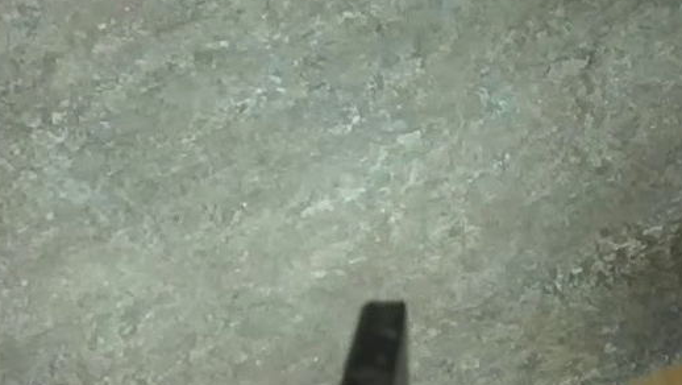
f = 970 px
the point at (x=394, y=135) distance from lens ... 999 mm
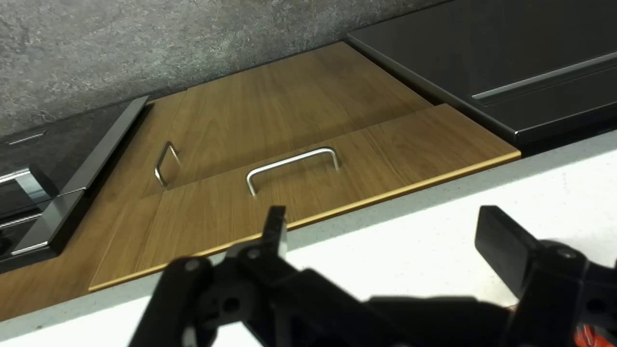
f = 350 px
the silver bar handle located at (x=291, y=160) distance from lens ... 400 mm
